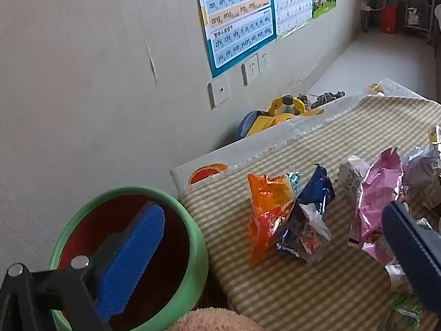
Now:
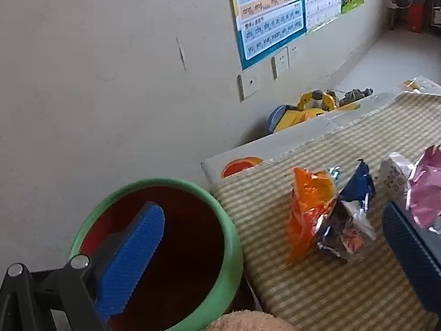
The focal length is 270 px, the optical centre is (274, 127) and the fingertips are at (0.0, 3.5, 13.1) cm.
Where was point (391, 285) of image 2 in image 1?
[351, 283]
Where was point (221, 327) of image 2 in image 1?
[186, 322]
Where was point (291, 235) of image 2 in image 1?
[251, 237]
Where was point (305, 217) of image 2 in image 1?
[259, 220]
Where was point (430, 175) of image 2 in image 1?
[385, 177]
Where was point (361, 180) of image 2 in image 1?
[317, 183]
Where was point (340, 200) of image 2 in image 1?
[298, 203]
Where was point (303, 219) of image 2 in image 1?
[258, 222]
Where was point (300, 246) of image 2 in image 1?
[259, 248]
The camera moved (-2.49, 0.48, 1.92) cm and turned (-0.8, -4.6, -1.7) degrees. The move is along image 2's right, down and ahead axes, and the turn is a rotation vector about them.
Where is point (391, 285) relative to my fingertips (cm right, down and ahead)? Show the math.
Same point in image 1: (351, 283)
Lens distortion: too large to triangulate
Depth by eye ≈ 23.2 cm
Right of the camera ≈ 12.6 cm
Down from the camera ≈ 17.0 cm
Offset = (right, down, depth) - fingertips = (12.6, 17.0, 23.2) - (0.0, 3.5, 13.1) = (12.6, 13.5, 10.1) cm
Between the fingers? no
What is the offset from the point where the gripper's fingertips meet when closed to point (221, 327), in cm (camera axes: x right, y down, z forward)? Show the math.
Same point in image 1: (186, 322)
Lens distortion: too large to triangulate
Depth by eye ≈ 17.0 cm
Right of the camera ≈ -4.2 cm
Down from the camera ≈ 16.1 cm
Offset = (right, down, depth) - fingertips = (-4.2, 16.1, 17.0) - (0.0, 3.5, 13.1) = (-4.2, 12.6, 3.9) cm
Between the fingers? no
